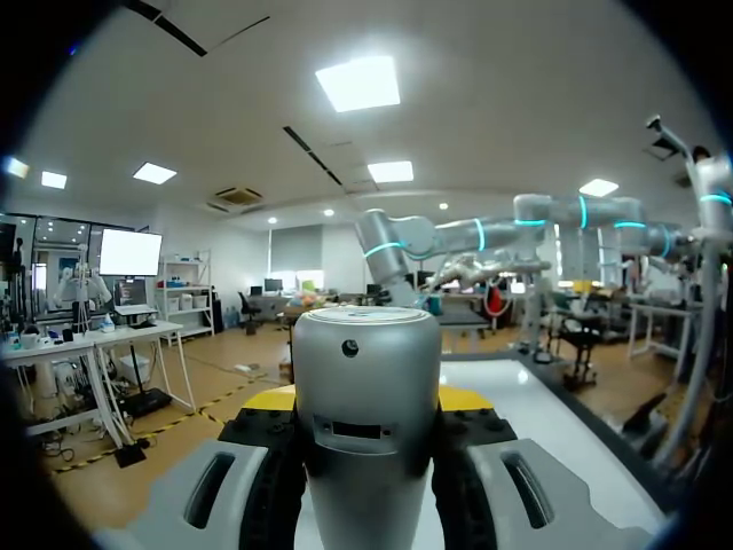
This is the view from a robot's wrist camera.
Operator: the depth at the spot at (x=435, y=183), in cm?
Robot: Roughly 366.5 centimetres from the viewpoint.
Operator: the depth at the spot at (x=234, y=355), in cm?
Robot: Roughly 298.4 centimetres from the viewpoint.
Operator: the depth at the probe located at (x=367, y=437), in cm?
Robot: Roughly 6.7 centimetres from the viewpoint.
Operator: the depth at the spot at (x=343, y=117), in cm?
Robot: Roughly 194.6 centimetres from the viewpoint.
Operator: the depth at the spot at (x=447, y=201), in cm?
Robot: Roughly 421.1 centimetres from the viewpoint.
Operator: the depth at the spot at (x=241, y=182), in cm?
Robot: Roughly 310.5 centimetres from the viewpoint.
